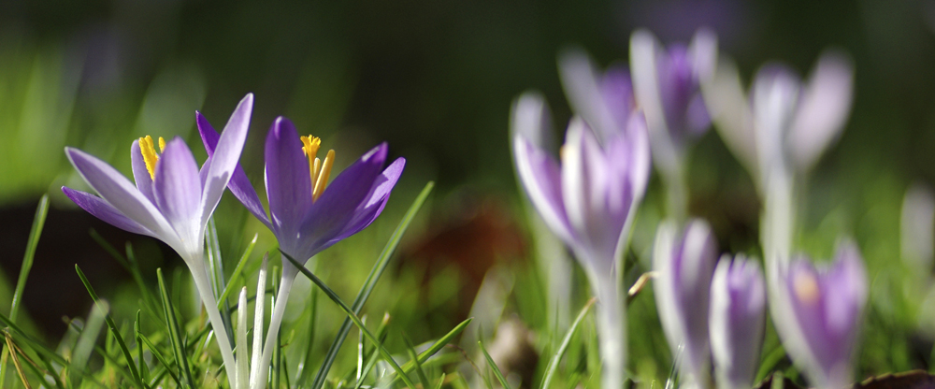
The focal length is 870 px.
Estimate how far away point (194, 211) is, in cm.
18.1
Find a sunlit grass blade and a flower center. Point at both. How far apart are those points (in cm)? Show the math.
Sunlit grass blade: pixel (237, 270), depth ~ 20.4 cm
Flower center: pixel (317, 165), depth ~ 19.9 cm
Gap in the image plane ~ 3.2 cm
Depth gap = 20.4 - 19.9 = 0.5 cm
Total distance = sqrt(gap in the image plane**2 + depth gap**2) = sqrt(3.2**2 + 0.5**2) = 3.2 cm
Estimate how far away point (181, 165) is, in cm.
17.4
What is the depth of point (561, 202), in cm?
22.3
